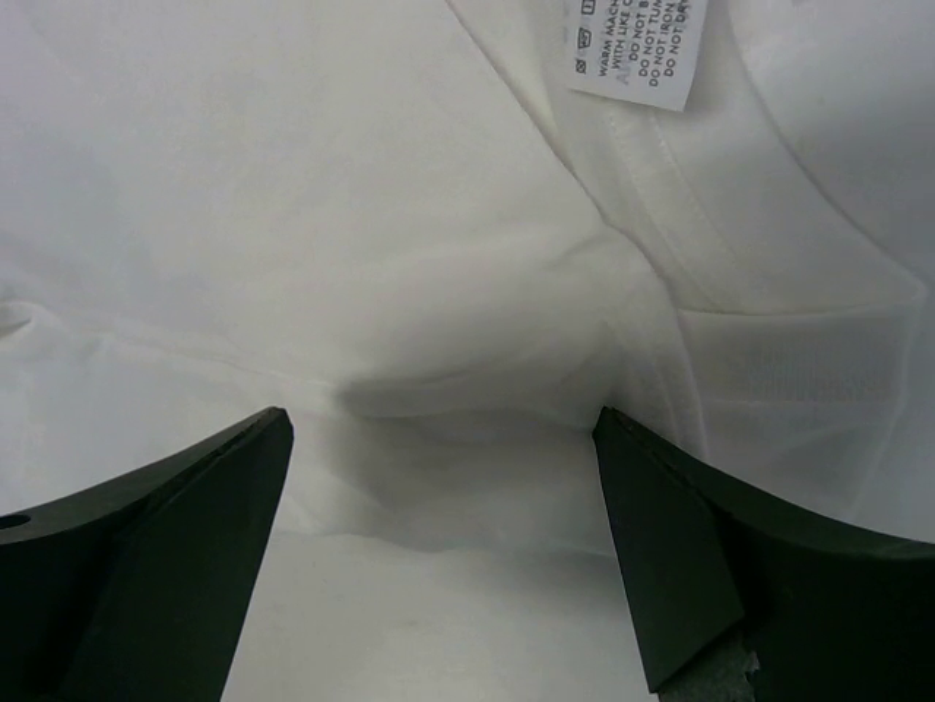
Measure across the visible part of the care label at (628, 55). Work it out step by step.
Real size ≈ 2.6 cm
Endpoints: (567, 55), (697, 55)
Apparent size = 697 - 567 = 130 px
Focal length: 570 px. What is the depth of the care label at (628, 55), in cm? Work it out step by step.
Depth = focal length × real size / apparent size = 570 × 2.6 / 130 = 11.4 cm
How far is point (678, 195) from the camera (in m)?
0.124
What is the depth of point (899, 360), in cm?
12.0
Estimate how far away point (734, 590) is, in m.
0.076
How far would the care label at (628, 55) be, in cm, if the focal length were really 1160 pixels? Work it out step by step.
Depth = focal length × real size / apparent size = 1160 × 2.6 / 130 = 23.2 cm
